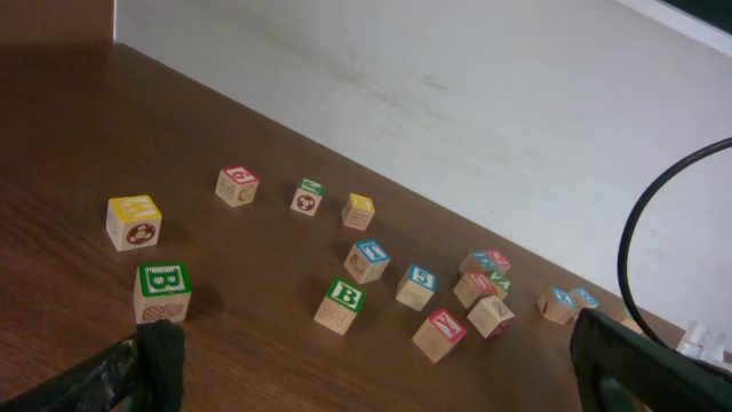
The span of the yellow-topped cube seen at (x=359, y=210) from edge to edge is 0.03 m.
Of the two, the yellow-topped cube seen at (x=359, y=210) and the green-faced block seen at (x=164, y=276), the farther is the yellow-topped cube.
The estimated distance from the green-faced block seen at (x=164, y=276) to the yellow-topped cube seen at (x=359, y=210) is 0.24 m.
